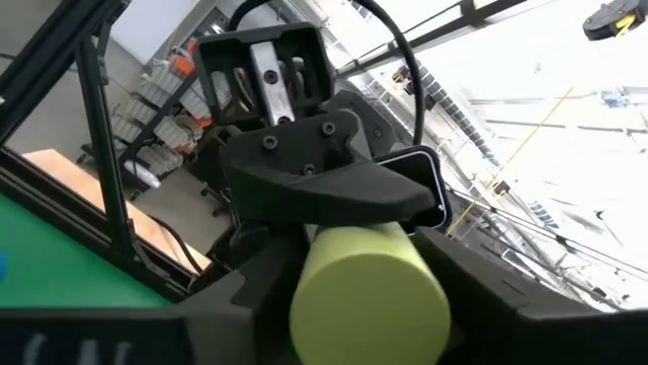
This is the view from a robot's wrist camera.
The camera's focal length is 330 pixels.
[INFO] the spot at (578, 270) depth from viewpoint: 165.3 in
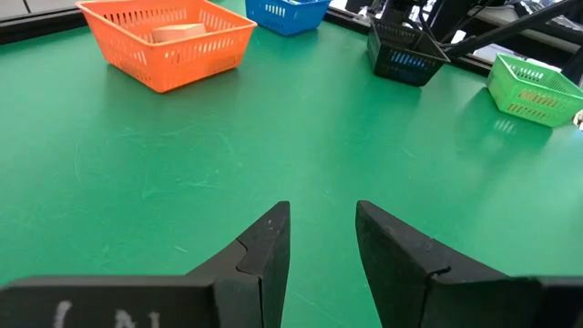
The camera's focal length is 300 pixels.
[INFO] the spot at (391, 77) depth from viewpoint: 18.8 in
